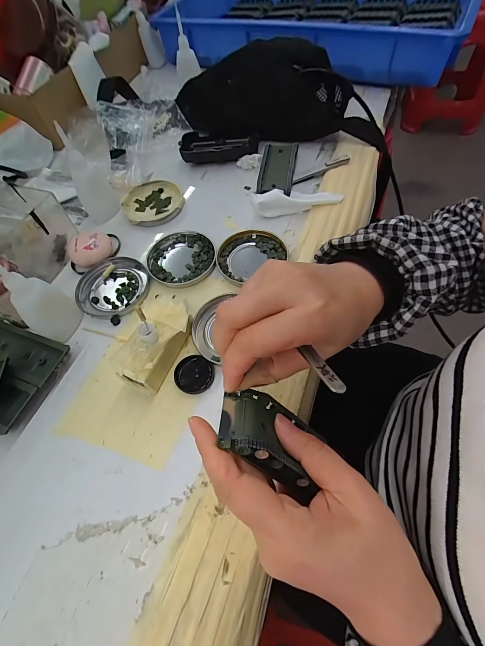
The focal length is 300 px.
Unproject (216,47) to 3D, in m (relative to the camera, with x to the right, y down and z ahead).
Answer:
(-0.050, -0.529, 0.578)

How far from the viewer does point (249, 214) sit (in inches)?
15.16

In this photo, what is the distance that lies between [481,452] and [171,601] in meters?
0.215

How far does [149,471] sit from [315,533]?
0.480 ft

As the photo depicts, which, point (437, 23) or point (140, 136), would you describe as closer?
point (140, 136)

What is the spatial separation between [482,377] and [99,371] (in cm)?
30.6

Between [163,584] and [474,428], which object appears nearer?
[474,428]

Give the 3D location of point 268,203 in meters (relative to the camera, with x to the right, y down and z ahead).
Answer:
(0.031, -0.144, 0.362)

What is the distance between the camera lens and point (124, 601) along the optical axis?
0.204 metres

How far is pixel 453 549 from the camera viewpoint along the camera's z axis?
16.1 centimetres

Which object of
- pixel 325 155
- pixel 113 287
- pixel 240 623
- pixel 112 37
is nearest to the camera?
pixel 240 623

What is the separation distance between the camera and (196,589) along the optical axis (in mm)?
200

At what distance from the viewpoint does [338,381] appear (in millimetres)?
163

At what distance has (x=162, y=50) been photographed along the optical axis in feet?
2.008

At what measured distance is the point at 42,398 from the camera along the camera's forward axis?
282mm

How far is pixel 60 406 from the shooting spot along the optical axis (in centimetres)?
27.5

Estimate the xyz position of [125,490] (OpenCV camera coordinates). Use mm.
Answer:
(-92, 132, 237)

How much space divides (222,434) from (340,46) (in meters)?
0.603

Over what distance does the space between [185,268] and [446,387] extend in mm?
271

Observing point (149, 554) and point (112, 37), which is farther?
point (112, 37)

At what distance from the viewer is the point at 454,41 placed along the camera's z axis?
420 millimetres

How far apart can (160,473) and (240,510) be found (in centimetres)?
11.4

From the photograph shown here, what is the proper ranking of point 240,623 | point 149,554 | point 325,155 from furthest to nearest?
1. point 325,155
2. point 149,554
3. point 240,623
